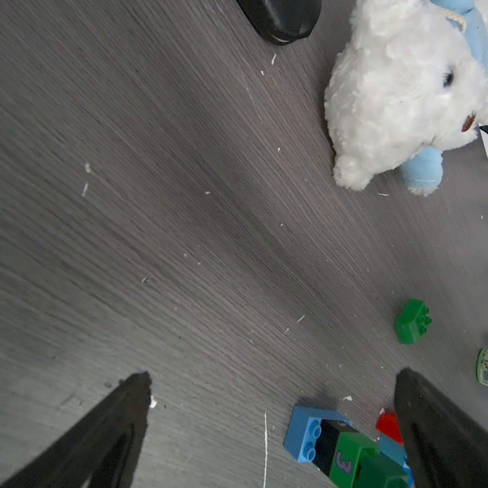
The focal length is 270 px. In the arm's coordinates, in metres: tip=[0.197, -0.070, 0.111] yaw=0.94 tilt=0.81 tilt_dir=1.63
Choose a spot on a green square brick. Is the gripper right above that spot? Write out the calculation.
Green square brick: at (380, 473)
Going straight down, the gripper lands at: (172, 322)
Gap right in the picture ≈ 0.118 m
Gap up in the picture ≈ -0.104 m
Picture right, in the arm's axes = (cos(yaw), sin(yaw)) = (cos(0.94), sin(0.94)) = (0.590, 0.808)
Picture up, in the arm's axes = (-sin(yaw), cos(yaw)) = (-0.808, 0.590)
Move = gap right × picture right + gap up × picture up = 0.118 × (0.590, 0.808) + (-0.104) × (-0.808, 0.590) = (0.154, 0.034) m
New position = tip + move = (0.197, -0.070) + (0.154, 0.034) = (0.351, -0.036) m
Length of the move = √(0.154² + 0.034²) = 0.158 m
Lined up (within 0.02 m)? 0.158 ≥ 0.02, so no
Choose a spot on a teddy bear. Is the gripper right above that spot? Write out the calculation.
Teddy bear: at (418, 85)
Going straight down, the gripper lands at: (172, 322)
Gap right in the picture ≈ 0.134 m
Gap up in the picture ≈ 0.145 m
Picture right, in the arm's axes = (cos(yaw), sin(yaw)) = (cos(0.94), sin(0.94)) = (0.590, 0.808)
Picture up, in the arm's axes = (-sin(yaw), cos(yaw)) = (-0.808, 0.590)
Move = gap right × picture right + gap up × picture up = 0.134 × (0.590, 0.808) + 0.145 × (-0.808, 0.590) = (-0.038, 0.194) m
New position = tip + move = (0.197, -0.070) + (-0.038, 0.194) = (0.159, 0.124) m
Length of the move = √((-0.038)² + 0.194²) = 0.198 m
Lined up (within 0.02 m)? 0.198 ≥ 0.02, so no
